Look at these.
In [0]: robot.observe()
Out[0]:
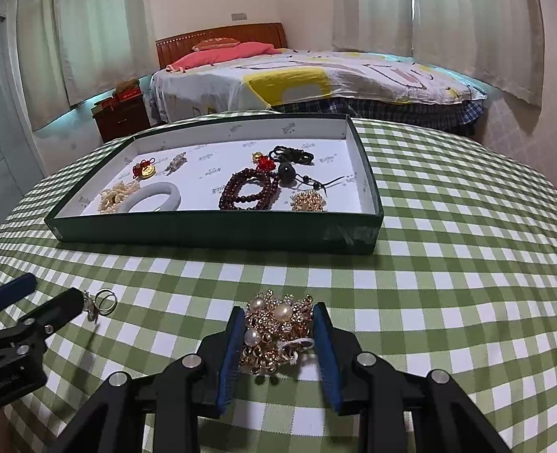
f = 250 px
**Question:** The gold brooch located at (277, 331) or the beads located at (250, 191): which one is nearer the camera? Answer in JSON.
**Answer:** {"result": "gold brooch"}

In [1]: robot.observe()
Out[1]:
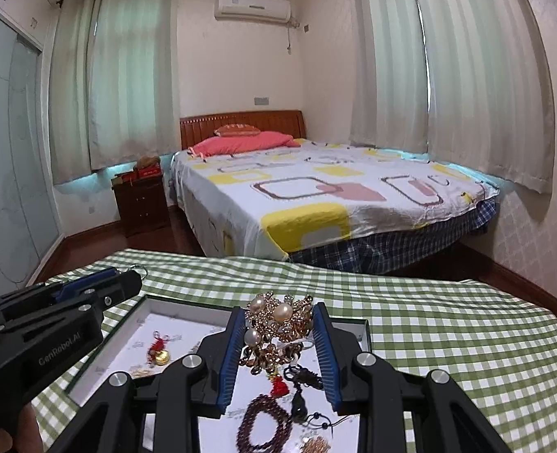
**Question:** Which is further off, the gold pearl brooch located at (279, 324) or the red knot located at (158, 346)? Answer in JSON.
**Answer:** {"result": "red knot"}

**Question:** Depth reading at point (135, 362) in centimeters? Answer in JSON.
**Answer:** {"result_cm": 25.3}

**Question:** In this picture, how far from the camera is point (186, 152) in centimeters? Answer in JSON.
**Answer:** {"result_cm": 213.6}

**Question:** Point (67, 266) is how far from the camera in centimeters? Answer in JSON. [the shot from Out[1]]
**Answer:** {"result_cm": 148.7}

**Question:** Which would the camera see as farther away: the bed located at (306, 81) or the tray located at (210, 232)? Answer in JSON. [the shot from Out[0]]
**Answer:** {"result": "bed"}

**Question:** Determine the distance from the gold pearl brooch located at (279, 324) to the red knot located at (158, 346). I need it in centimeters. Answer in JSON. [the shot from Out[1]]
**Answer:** {"result_cm": 24.8}

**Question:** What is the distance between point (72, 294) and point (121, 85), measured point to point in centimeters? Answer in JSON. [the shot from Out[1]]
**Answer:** {"result_cm": 247.5}

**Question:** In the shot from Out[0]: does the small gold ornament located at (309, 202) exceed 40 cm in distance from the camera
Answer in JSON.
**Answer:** {"result": false}

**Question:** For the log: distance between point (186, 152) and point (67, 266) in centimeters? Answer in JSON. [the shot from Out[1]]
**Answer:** {"result_cm": 146.2}

